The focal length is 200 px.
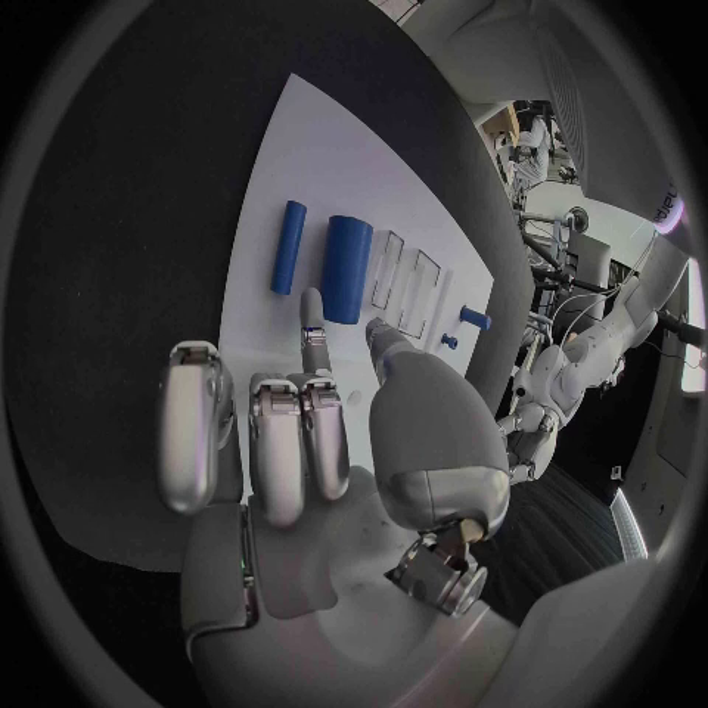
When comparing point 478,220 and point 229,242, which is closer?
point 229,242

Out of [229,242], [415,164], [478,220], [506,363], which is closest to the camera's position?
[229,242]

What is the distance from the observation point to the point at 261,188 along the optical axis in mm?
110

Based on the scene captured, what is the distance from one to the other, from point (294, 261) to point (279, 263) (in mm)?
10

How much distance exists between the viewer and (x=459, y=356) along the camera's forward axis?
29.5 cm

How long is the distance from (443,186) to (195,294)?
267 millimetres

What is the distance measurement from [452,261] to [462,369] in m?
0.165

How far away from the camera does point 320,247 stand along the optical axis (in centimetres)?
14.5

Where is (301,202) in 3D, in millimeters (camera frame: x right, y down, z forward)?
(-36, -89, 127)

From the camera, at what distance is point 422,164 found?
16.8 cm

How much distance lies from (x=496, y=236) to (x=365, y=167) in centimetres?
30.1

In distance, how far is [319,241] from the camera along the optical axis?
5.64 inches

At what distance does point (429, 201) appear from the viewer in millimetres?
185

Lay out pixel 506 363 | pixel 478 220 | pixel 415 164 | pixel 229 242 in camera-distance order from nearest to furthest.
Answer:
pixel 229 242 < pixel 415 164 < pixel 478 220 < pixel 506 363

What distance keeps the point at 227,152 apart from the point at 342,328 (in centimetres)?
14.6

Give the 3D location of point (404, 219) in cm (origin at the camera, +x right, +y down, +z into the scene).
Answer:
(5.5, -10.7, 17.5)

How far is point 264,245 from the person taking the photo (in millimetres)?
124

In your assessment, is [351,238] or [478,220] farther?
[478,220]

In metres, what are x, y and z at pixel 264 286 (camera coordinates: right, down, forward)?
(-0.062, -0.039, 0.133)

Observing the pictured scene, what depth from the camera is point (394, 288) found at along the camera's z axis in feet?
0.578

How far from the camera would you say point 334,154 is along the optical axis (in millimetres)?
126

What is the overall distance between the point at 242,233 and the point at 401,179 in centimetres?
15.1

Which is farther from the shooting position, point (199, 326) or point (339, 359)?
point (339, 359)
